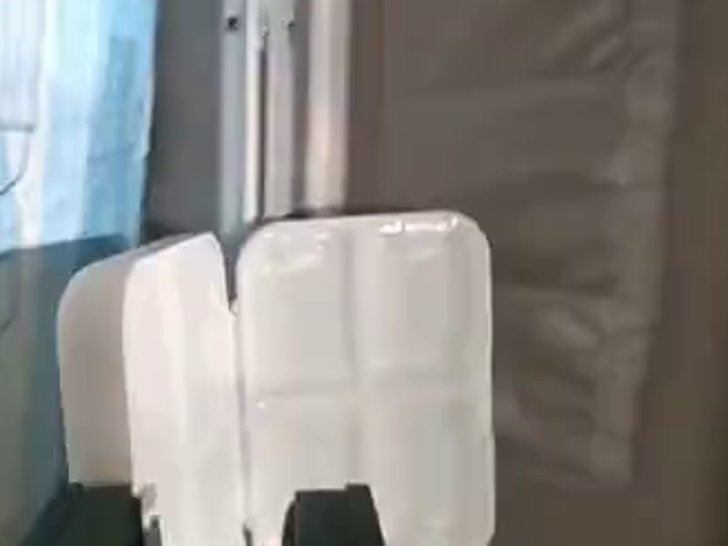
Q1. Tell me the distance from the viewpoint to the spot at pixel 238,12. Use cm.
A1. 24.7 cm

Q2. whether the spot at pixel 112,34 is farther from the viewer than the spot at pixel 520,223
A2. no

Q3. Quick check: how far is the spot at pixel 238,12 from the spot at pixel 520,376 in cm?
A3. 13.9 cm

Q4. Work out how far the spot at pixel 611,447 is from the spot at pixel 380,27. Use cm.
A4. 14.8 cm

